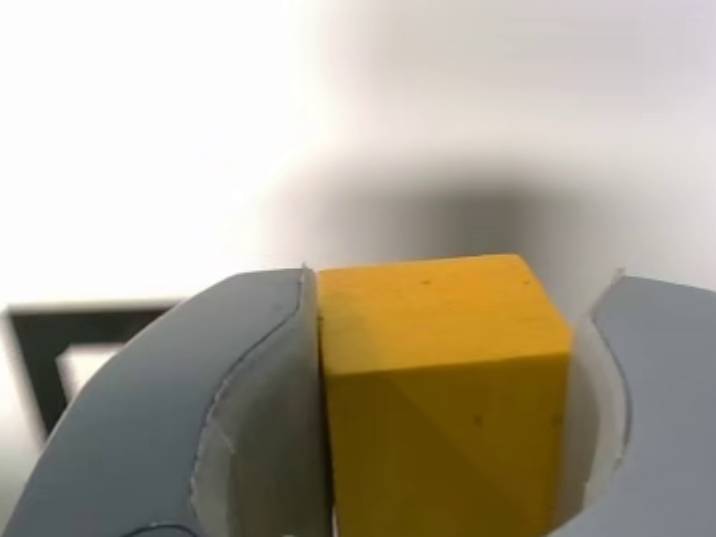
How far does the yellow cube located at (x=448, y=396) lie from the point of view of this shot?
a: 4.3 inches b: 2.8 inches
a
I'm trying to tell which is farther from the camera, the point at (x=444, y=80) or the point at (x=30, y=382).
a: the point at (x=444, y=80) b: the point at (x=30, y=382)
b
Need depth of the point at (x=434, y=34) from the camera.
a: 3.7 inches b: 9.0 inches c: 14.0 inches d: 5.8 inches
b
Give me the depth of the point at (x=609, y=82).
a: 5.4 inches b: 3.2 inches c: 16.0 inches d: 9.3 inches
d
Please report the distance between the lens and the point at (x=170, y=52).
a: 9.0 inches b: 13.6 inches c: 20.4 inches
a
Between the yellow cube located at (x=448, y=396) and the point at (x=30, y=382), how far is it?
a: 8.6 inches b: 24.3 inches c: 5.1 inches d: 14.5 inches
a
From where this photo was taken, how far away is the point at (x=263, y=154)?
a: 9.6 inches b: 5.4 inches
a
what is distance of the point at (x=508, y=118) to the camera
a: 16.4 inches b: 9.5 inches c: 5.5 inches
b
